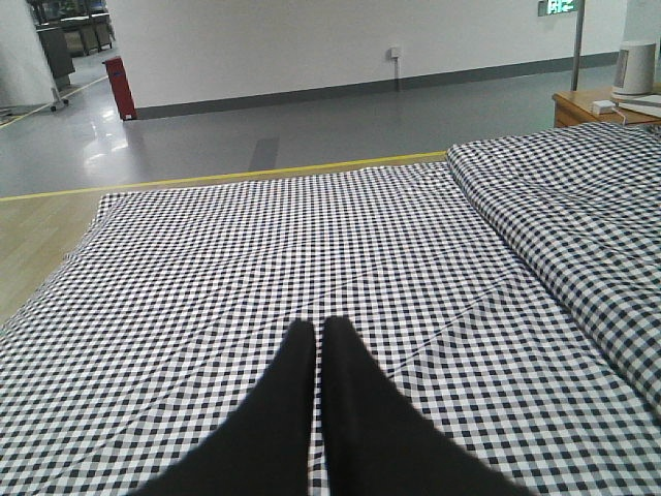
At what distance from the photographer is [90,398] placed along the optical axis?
0.768 m

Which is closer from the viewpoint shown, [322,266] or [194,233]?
[322,266]

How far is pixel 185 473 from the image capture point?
0.064m

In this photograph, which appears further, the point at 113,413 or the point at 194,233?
the point at 194,233

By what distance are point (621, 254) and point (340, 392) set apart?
0.863 metres

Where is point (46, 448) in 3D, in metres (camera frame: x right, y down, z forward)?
(-0.366, 0.297, 0.691)

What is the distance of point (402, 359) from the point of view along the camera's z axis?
76.6cm

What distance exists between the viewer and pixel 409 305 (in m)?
0.883

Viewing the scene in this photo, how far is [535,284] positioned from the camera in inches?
34.50

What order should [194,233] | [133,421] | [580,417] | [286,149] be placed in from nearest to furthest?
[580,417]
[133,421]
[194,233]
[286,149]

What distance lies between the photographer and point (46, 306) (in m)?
1.016

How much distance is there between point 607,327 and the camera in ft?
2.319

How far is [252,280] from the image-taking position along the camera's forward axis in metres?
1.024

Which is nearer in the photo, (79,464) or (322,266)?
(79,464)

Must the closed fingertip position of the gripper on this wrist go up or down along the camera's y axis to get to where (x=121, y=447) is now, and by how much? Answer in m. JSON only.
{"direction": "down", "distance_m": 0.260}

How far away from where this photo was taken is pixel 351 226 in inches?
46.58

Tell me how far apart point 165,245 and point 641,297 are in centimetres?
96.3

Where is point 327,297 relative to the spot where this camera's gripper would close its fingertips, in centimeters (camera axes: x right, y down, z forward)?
(1.5, 9.8, 81.7)

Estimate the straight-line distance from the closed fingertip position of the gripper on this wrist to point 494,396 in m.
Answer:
0.634

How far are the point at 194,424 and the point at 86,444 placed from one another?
0.143 m

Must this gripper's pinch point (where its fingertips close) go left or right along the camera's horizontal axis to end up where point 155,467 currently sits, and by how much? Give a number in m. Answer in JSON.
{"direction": "left", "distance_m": 0.207}

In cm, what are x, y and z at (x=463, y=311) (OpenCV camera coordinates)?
(23.6, 13.8, 84.4)

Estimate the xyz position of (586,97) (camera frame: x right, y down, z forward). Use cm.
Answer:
(97.5, -47.8, 188.7)

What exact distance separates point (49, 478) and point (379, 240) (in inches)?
28.28

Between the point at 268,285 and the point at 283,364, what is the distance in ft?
2.998

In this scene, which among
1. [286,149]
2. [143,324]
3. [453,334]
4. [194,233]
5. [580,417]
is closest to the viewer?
[580,417]

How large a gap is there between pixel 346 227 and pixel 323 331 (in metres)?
1.076
